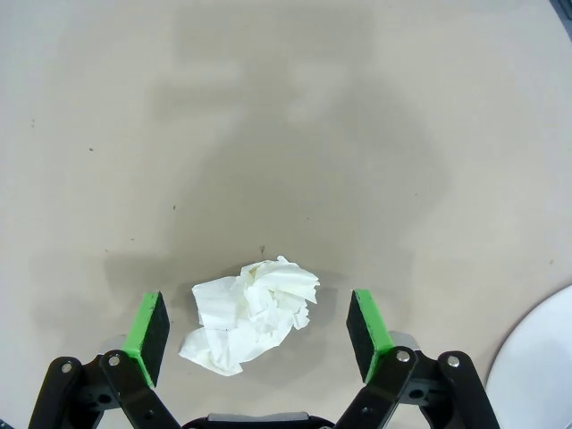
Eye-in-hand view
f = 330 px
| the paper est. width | 4 cm |
